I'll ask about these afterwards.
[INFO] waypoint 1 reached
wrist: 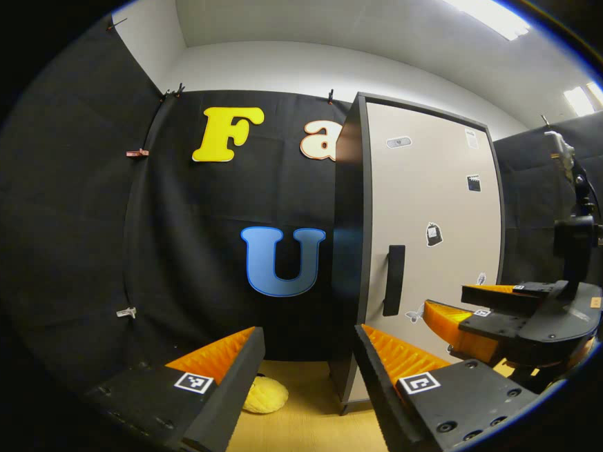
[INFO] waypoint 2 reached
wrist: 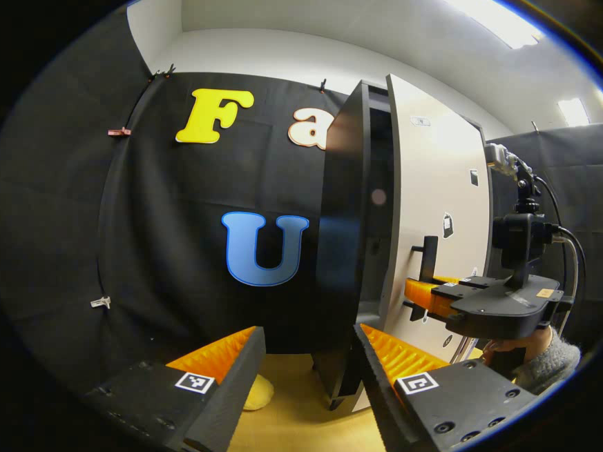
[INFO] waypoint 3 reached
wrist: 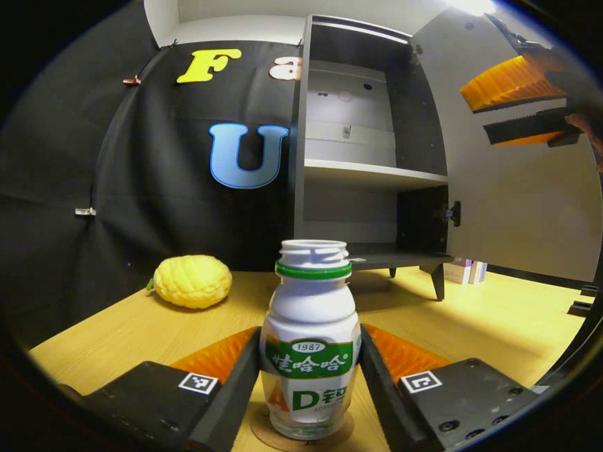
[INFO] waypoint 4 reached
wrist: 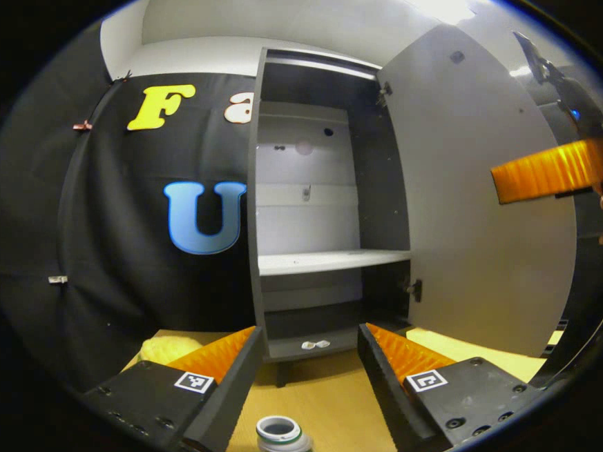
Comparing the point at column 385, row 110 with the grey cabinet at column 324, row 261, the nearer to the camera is the grey cabinet at column 324, row 261.
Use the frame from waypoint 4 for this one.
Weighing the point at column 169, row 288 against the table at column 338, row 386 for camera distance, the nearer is the table at column 338, row 386.
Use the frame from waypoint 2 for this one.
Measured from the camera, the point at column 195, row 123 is 72.0 cm away.
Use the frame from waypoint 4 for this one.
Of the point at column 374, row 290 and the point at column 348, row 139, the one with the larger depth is the point at column 348, row 139.
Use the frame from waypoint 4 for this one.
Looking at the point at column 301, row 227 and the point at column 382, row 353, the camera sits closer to the point at column 382, row 353.
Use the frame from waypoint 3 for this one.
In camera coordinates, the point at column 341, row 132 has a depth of 67.7 cm.
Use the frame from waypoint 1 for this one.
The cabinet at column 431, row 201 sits 38.9 cm from the camera.
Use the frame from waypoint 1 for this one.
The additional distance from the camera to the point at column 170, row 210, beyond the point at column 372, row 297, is 37.6 cm.
